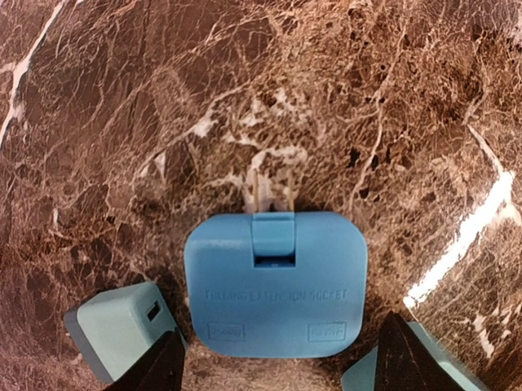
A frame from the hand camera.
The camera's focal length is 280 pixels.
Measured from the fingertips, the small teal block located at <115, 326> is 5.8 centimeters away.
